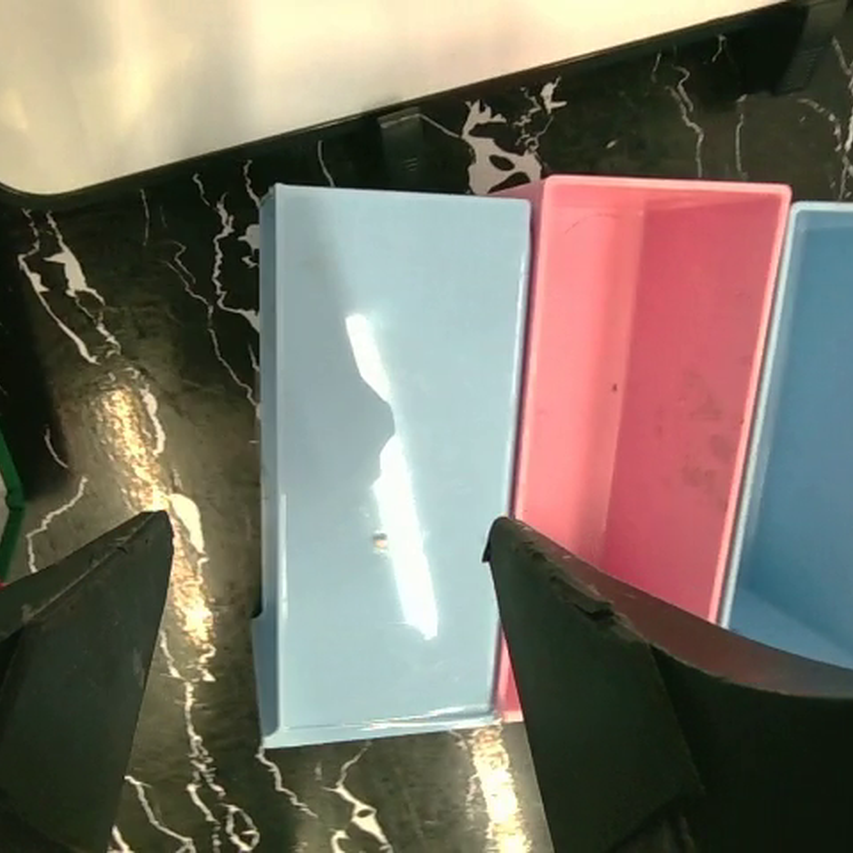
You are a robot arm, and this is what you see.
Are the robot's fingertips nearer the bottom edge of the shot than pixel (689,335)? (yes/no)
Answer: Yes.
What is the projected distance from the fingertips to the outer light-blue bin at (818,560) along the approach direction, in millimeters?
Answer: 60 millimeters in the pointing direction.
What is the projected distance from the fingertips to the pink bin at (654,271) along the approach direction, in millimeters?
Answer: 131 millimeters in the pointing direction.
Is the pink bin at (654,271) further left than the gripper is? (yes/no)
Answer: No.
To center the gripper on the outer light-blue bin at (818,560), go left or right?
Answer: It's right for the outer light-blue bin at (818,560).
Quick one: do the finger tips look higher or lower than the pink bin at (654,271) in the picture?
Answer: The finger tips are lower in the picture.
